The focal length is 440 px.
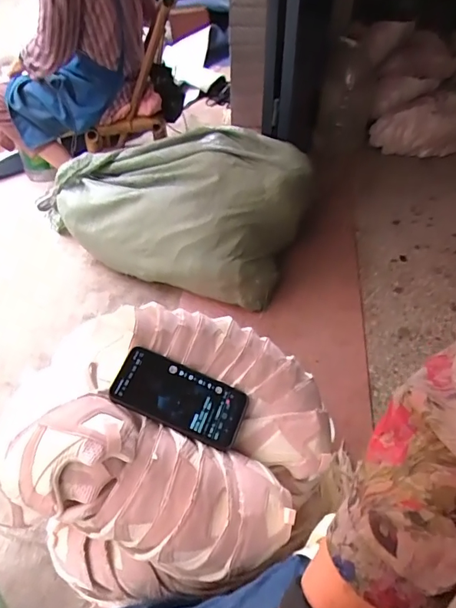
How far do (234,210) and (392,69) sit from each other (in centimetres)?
165.7

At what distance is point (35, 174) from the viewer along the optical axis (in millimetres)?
1847

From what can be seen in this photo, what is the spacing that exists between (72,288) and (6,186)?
2.719 ft

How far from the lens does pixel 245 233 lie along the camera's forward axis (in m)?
1.111

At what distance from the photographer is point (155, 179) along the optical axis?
1200 mm

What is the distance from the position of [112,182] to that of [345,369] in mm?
821

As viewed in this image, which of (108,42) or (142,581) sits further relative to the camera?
(108,42)

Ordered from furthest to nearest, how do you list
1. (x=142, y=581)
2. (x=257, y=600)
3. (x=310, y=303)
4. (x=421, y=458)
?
(x=310, y=303), (x=142, y=581), (x=257, y=600), (x=421, y=458)

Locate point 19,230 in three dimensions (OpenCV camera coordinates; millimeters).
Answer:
(-795, -282, 1689)

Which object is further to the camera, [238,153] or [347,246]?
[347,246]

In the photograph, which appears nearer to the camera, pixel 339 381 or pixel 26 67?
pixel 339 381

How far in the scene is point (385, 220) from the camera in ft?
4.975

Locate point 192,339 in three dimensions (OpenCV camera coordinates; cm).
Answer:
(-4.9, 4.9, 61.0)

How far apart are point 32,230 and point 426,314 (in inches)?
53.31

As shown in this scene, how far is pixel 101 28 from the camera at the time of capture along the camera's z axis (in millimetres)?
1417

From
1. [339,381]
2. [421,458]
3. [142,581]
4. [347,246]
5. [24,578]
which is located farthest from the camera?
[347,246]

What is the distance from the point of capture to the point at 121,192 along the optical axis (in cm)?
124.0

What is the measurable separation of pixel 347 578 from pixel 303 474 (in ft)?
0.999

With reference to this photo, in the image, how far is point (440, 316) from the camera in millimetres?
1220

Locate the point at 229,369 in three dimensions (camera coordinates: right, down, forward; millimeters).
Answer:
(2, 88, 597)

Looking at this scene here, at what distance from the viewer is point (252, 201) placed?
44.22 inches

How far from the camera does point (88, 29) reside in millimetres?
1403

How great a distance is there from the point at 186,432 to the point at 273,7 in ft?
3.181
